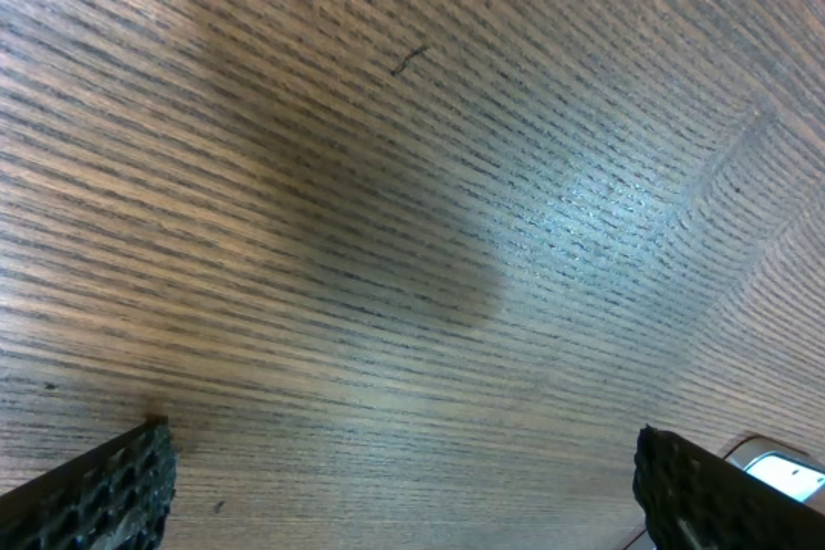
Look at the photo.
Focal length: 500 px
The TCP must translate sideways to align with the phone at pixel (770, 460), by 0.136 metres to the right.
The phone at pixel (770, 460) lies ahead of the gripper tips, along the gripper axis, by 0.065 metres.
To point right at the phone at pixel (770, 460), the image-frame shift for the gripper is down.
